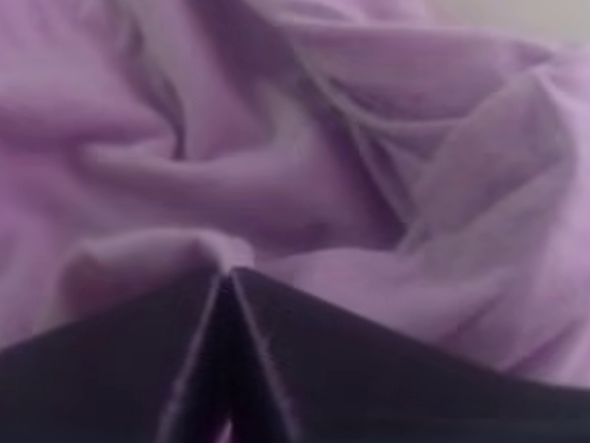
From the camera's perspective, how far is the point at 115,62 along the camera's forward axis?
0.17m

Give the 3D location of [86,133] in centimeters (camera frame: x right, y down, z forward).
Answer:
(-5.0, -2.1, 16.4)

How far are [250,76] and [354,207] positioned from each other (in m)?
0.04

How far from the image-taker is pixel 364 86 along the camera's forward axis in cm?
16.2

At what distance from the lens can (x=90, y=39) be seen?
174 millimetres

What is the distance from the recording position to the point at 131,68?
0.17 meters

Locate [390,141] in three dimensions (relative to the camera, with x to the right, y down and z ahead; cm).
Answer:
(2.2, -1.8, 16.2)

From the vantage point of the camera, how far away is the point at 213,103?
0.560 ft

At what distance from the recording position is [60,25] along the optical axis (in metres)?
0.17

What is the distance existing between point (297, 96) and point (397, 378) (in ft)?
0.40

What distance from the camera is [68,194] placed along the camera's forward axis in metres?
0.16

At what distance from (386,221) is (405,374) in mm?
109

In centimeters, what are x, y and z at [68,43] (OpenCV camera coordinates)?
(-5.9, -4.5, 17.1)

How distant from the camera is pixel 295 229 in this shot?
16.6 cm

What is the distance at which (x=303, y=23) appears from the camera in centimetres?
16.3
